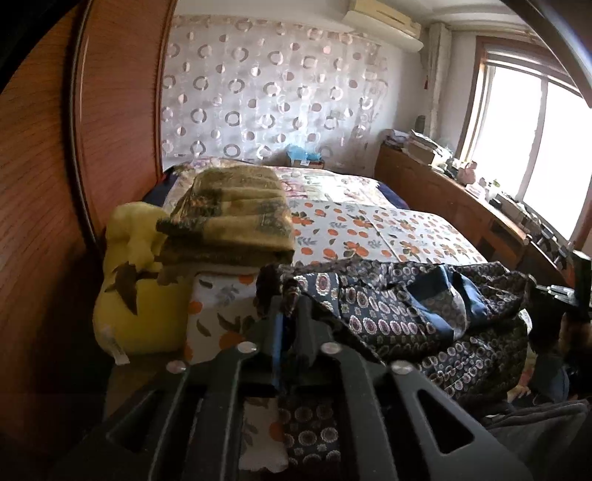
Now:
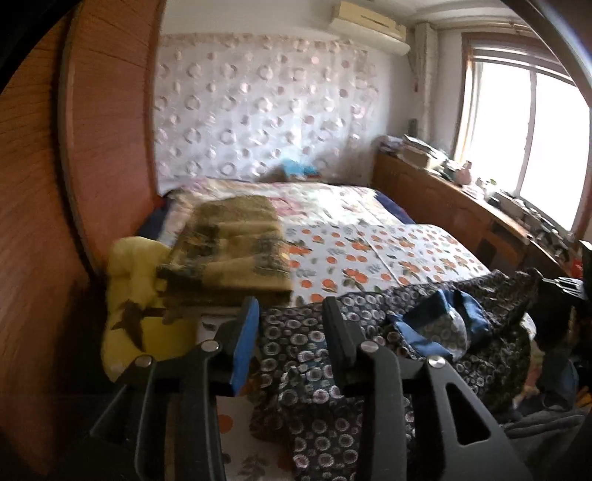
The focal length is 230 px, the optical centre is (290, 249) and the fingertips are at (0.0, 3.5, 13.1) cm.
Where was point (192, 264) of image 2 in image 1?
[193, 219]
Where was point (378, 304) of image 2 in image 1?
[383, 271]
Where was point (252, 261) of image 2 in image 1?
[254, 219]
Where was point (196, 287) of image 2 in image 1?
[196, 242]
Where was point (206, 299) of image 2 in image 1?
[205, 255]
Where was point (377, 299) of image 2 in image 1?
[381, 267]
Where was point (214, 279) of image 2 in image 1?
[215, 233]
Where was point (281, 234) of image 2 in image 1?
[284, 201]
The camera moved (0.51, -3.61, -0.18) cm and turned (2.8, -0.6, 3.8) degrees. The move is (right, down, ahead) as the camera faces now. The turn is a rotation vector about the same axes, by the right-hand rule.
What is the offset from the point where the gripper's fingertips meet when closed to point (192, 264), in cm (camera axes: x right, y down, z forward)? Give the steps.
Same point in image 1: (193, 219)
Lens distortion: too large to triangulate
Estimated depth ≈ 26.8 cm
Right of the camera ≈ -12.2 cm
Down from the camera ≈ 1.9 cm
From the fingertips = (right, down, depth) − fingertips = (-12.2, 1.9, 26.8) − (0.0, 3.5, 13.1) = (-12.2, -1.6, 13.7) cm
Between the fingers? no
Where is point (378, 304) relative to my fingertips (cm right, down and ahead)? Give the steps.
Same point in image 1: (383, 271)
Lens distortion: too large to triangulate
Estimated depth ≈ 31.4 cm
Right of the camera ≈ 13.0 cm
Down from the camera ≈ 8.1 cm
From the fingertips = (right, down, depth) − fingertips = (13.0, 8.1, 31.4) − (0.0, 3.5, 13.1) = (13.0, 4.6, 18.3) cm
Between the fingers? no
